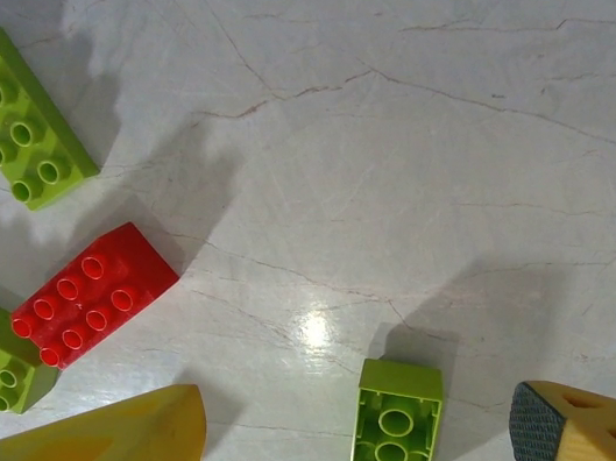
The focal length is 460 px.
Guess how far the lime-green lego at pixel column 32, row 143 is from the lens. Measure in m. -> 0.167 metres
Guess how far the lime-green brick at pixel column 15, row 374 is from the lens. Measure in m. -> 0.195 metres
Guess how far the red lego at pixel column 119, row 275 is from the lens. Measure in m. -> 0.174 metres
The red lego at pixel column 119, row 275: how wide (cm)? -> 3.0 centimetres
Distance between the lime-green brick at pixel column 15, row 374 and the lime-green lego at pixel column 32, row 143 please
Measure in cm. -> 10.1 centimetres
